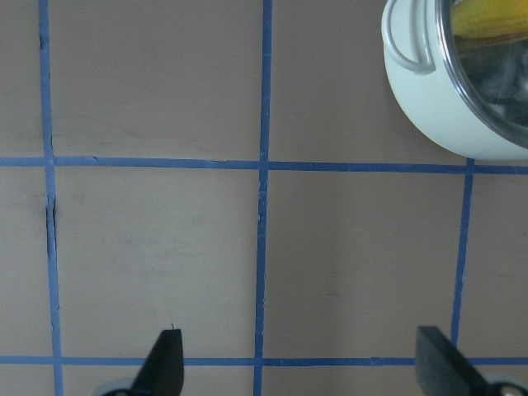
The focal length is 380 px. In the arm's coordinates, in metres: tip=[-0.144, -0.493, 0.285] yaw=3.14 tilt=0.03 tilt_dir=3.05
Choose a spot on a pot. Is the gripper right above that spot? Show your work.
Pot: at (457, 72)
Where the gripper would land: (270, 222)
Gap right in the picture ≈ 0.145 m
Gap up in the picture ≈ 0.139 m
Picture right, in the arm's axes = (cos(yaw), sin(yaw)) = (cos(3.14), sin(3.14)) = (-1.000, 0.002)
Picture up, in the arm's axes = (-sin(yaw), cos(yaw)) = (-0.002, -1.000)
Move = gap right * picture right + gap up * picture up = 0.145 * (-1.000, 0.002) + 0.139 * (-0.002, -1.000) = (-0.145, -0.139) m
Target = tip + move = (-0.144, -0.493) + (-0.145, -0.139) = (-0.289, -0.632) m
Length of the move = sqrt((-0.145)^2 + (-0.139)^2) = 0.201 m
Lined up (within 0.02 m)? 0.201 >= 0.02, so no
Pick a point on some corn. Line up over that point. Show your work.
Corn: at (475, 18)
Where the gripper would land: (270, 222)
Gap right in the picture ≈ 0.187 m
Gap up in the picture ≈ 0.198 m
Picture right, in the arm's axes = (cos(yaw), sin(yaw)) = (cos(3.14), sin(3.14)) = (-1.000, 0.002)
Picture up, in the arm's axes = (-sin(yaw), cos(yaw)) = (-0.002, -1.000)
Move = gap right * picture right + gap up * picture up = 0.187 * (-1.000, 0.002) + 0.198 * (-0.002, -1.000) = (-0.187, -0.198) m
Target = tip + move = (-0.144, -0.493) + (-0.187, -0.198) = (-0.331, -0.691) m
Length of the move = sqrt((-0.187)^2 + (-0.198)^2) = 0.272 m
Lined up before the move (within 0.02 m)? 0.272 >= 0.02, so no
